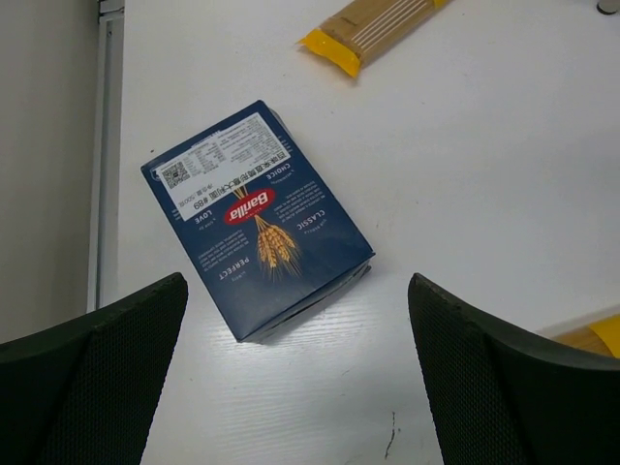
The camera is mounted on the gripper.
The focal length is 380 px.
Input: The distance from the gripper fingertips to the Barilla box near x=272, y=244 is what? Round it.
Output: About 7 in.
